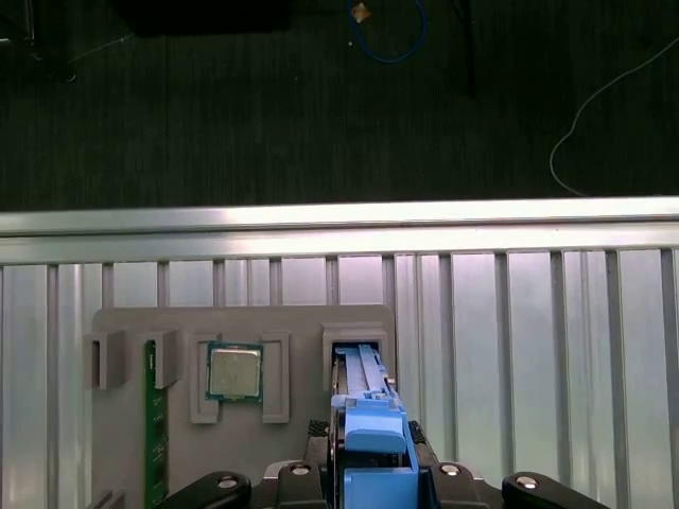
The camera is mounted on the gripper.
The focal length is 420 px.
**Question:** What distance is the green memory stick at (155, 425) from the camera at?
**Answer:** 26.5 cm

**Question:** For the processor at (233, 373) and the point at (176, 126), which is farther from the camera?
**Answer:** The point at (176, 126)

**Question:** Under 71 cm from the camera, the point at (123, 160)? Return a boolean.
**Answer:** False

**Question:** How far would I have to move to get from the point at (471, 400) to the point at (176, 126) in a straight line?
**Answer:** 108.1 cm

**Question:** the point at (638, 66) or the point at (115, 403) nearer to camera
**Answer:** The point at (115, 403)

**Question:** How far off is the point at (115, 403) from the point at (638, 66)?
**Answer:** 145.6 cm

